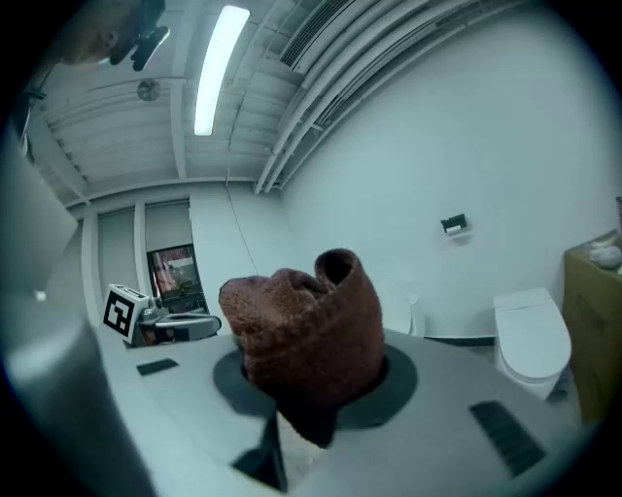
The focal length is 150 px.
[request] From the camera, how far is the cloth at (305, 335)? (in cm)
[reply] 5 centimeters
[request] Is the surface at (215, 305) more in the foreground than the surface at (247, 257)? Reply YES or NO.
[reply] YES
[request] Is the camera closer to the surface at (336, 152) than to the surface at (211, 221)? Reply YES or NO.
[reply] YES
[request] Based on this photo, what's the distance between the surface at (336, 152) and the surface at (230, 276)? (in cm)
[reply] 216 centimeters
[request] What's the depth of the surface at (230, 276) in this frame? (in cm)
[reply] 192 centimeters
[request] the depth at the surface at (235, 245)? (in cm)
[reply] 206 centimeters
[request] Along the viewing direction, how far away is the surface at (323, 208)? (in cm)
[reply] 190 centimeters
